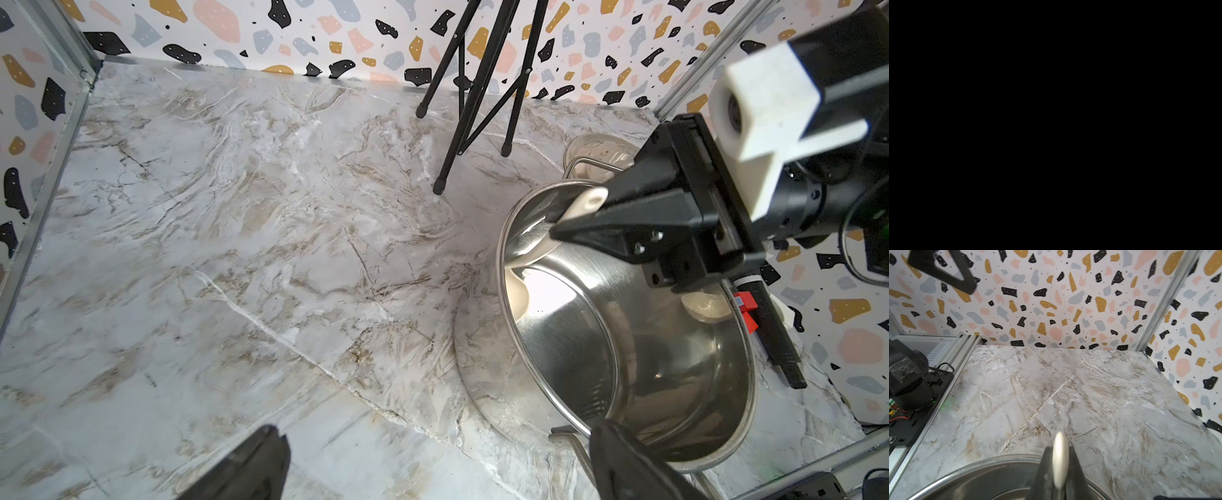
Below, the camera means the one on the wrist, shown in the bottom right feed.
Q: Which is nearest the camera out of the spot at (x=1024, y=304) and the spot at (x=1072, y=454)?
A: The spot at (x=1072, y=454).
Q: I'd like the distance from the camera to the spoon handle near (x=1060, y=457). Roughly is fine. Say it as you would aloud.
A: Seven centimetres.
Q: How far into the scene is the spot at (x=1199, y=446), counting from the camera? Roughly is fine. Say it as you would aloud.
A: Thirty-four centimetres.
Q: Compare the depth of the spot at (x=1015, y=427) and the spot at (x=1176, y=385). Which is farther?
A: The spot at (x=1176, y=385).
Q: Distance from the spot at (x=1199, y=446) to the spoon handle near (x=1060, y=457)? Roughly is fine. Say it as you would aloud.
A: Forty-seven centimetres.
